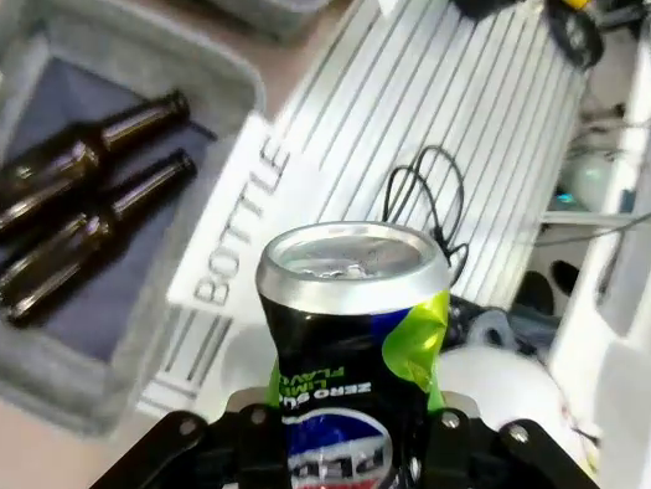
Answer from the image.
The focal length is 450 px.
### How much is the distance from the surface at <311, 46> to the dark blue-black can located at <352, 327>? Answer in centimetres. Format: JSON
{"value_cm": 44}

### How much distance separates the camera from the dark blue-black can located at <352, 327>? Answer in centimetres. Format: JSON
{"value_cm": 10}

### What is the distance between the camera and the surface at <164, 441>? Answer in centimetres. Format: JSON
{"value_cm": 9}

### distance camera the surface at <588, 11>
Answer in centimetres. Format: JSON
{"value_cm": 68}

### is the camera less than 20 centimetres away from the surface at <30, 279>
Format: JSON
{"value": false}

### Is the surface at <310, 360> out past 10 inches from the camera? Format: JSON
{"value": false}

